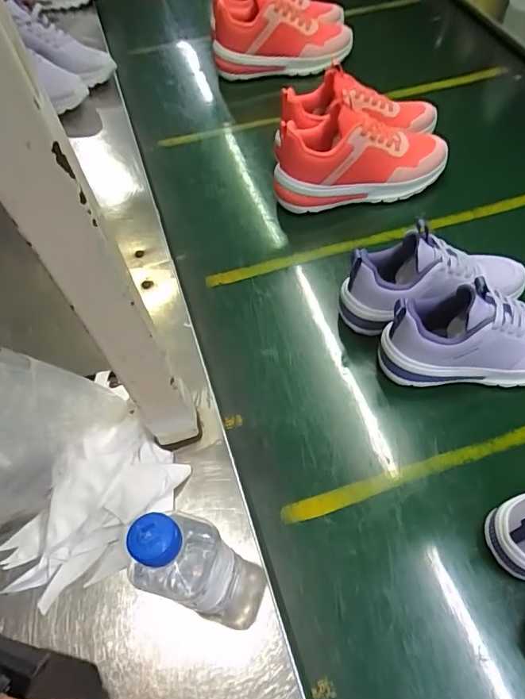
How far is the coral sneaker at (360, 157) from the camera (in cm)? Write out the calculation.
Edge pixels: (274, 169), (448, 145)
Actual size across the view ≈ 26.5 cm
Size in the image = sqrt((448 - 274)^2 + (169 - 145)^2) = 176 px
Focal length ≈ 460 px
Distance = focal length * actual size / size in the image = 460 * 26.5 / 176 = 69.3 cm
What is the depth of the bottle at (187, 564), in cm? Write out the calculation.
Edge pixels: (126, 534), (264, 595)
Actual size across the view ≈ 12.1 cm
Size in the image = sqrt((264 - 126)^2 + (595 - 534)^2) = 151 px
Distance = focal length * actual size / size in the image = 460 * 12.1 / 151 = 36.9 cm
